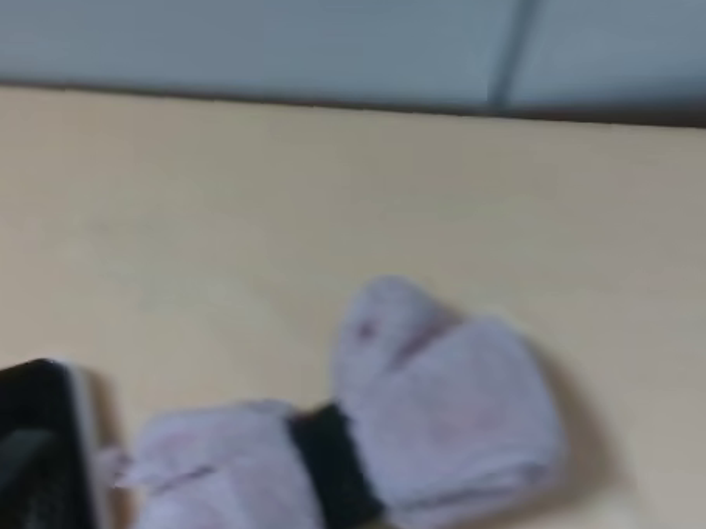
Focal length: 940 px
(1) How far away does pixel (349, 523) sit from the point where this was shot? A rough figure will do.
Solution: Approximately 41 cm.
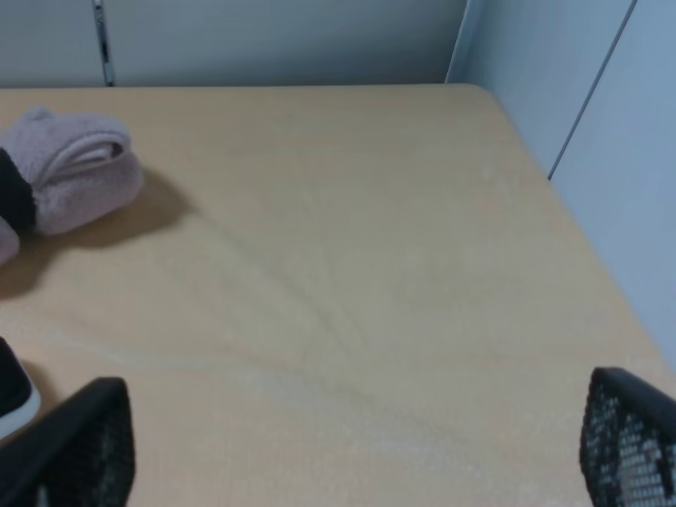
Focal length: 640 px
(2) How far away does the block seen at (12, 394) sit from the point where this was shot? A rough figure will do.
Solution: Approximately 38 cm.
